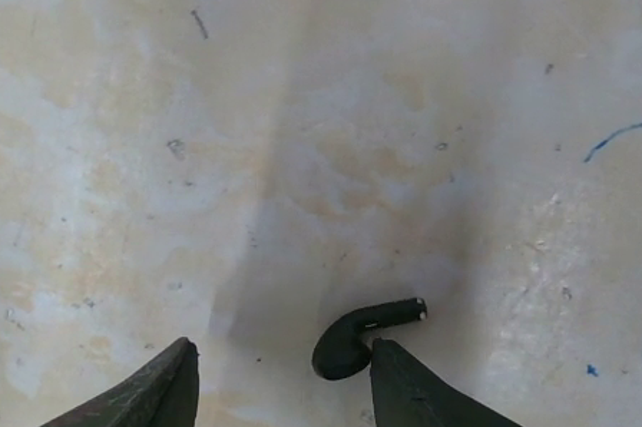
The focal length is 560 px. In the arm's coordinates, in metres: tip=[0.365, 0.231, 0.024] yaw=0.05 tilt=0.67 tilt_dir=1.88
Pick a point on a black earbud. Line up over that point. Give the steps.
Black earbud: pixel (341, 354)
Going straight down, the gripper lands at: (294, 338)
Offset right in the image ≈ 0.014 m
Offset up in the image ≈ -0.003 m
Image right, in the arm's axes = (cos(yaw), sin(yaw)) = (cos(0.05), sin(0.05)) = (0.999, 0.050)
Image up, in the arm's axes = (-sin(yaw), cos(yaw)) = (-0.050, 0.999)
Move = offset right × image right + offset up × image up = 0.014 × (0.999, 0.050) + (-0.003) × (-0.050, 0.999) = (0.014, -0.002) m
Goal = tip + move = (0.365, 0.231) + (0.014, -0.002) = (0.379, 0.229) m
Length of the move = √(0.014² + (-0.002)²) = 0.014 m
Lined up before the move (within 0.02 m)? 0.014 < 0.02, so yes
